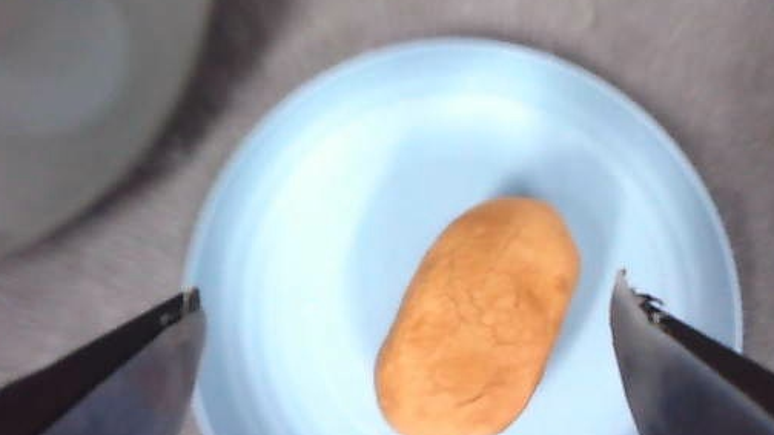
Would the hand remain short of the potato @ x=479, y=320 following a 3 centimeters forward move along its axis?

yep

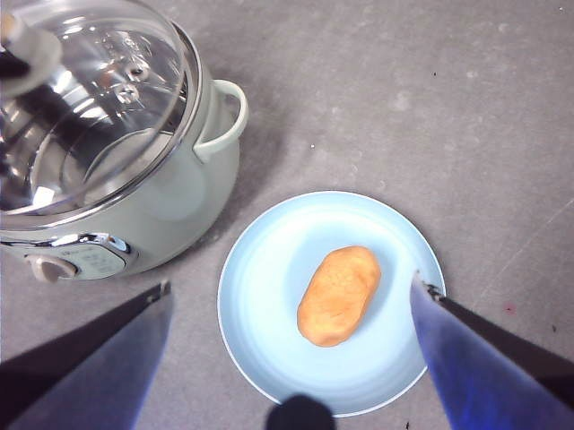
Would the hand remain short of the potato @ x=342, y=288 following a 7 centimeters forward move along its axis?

yep

